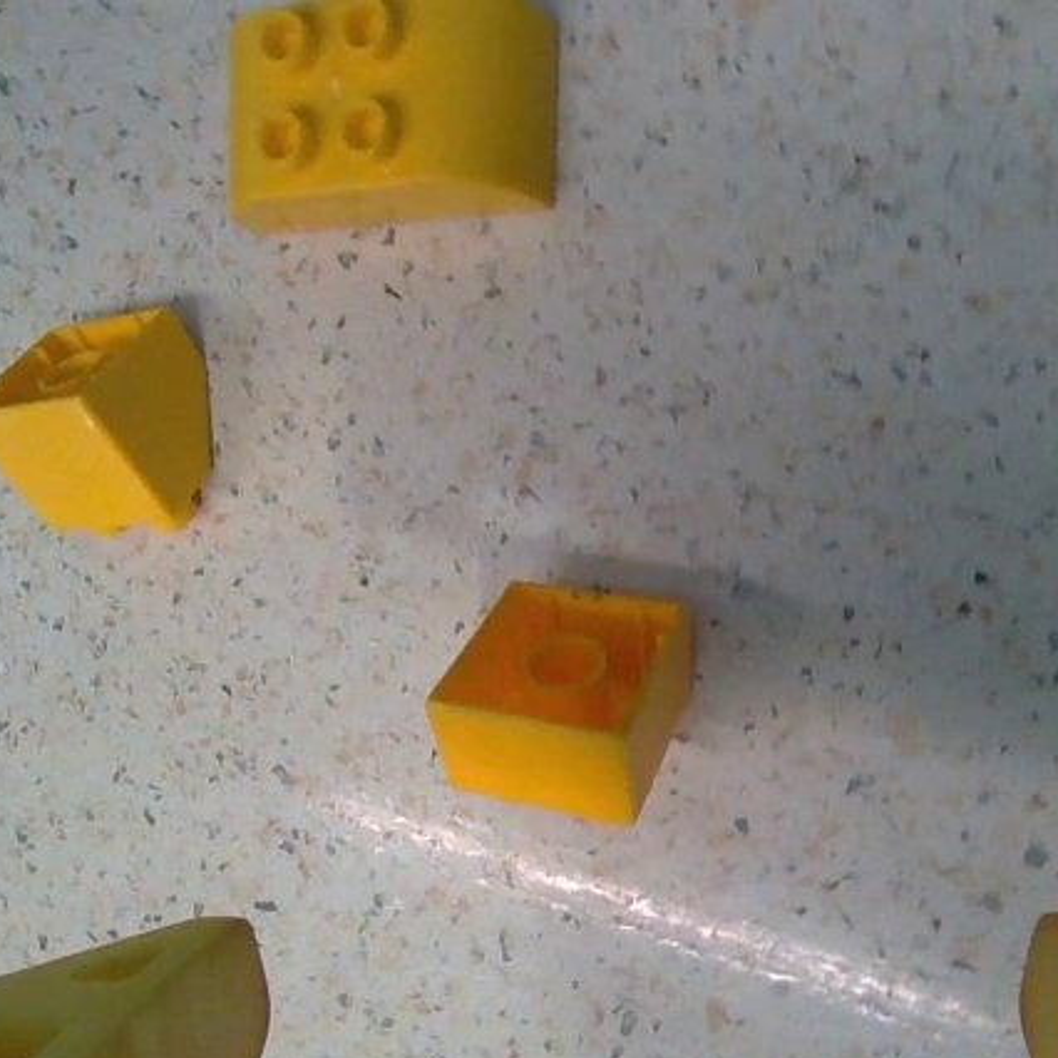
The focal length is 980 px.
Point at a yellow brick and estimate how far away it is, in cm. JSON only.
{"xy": [378, 110], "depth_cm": 15.4}
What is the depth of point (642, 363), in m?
0.166
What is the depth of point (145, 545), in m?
0.204
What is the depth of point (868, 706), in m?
0.158
